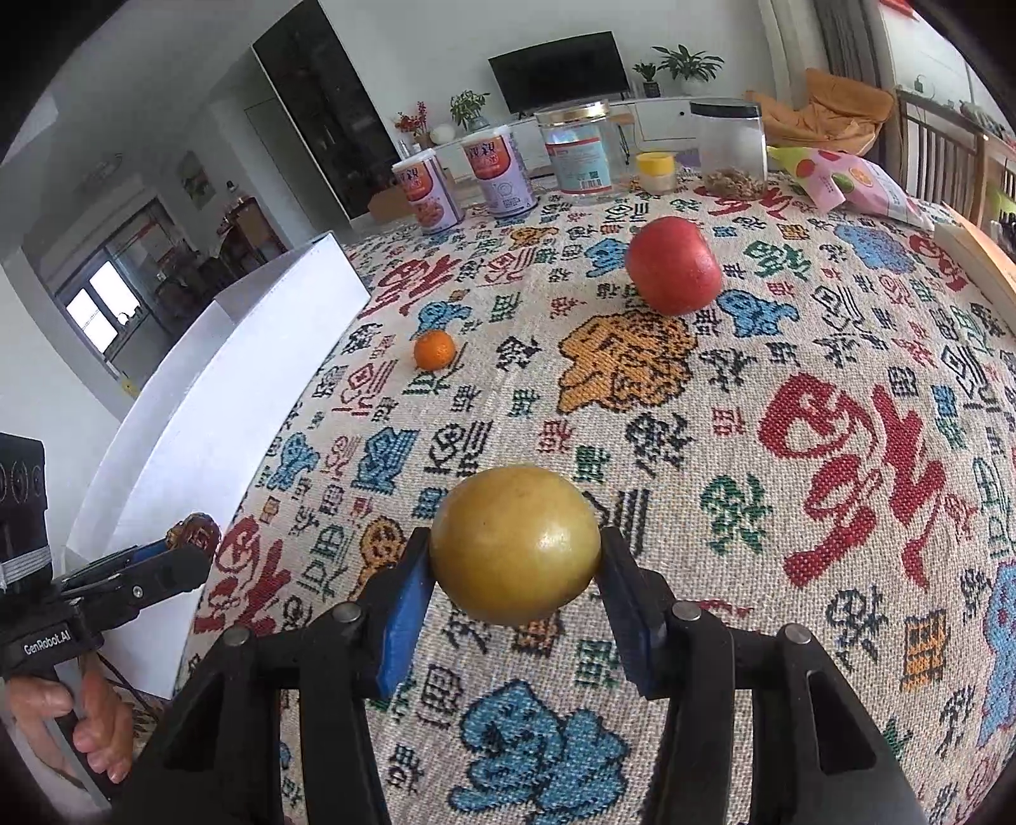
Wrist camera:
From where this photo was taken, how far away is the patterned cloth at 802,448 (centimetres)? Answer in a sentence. The patterned cloth at 802,448 appears at a camera distance of 15.8 centimetres.
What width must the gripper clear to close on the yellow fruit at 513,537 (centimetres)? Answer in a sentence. The breadth of the yellow fruit at 513,537 is about 4.4 centimetres.
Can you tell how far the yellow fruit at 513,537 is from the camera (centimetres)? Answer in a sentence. The yellow fruit at 513,537 is at a depth of 9.1 centimetres.
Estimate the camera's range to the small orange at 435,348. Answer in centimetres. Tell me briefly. The depth at the small orange at 435,348 is 27.5 centimetres.
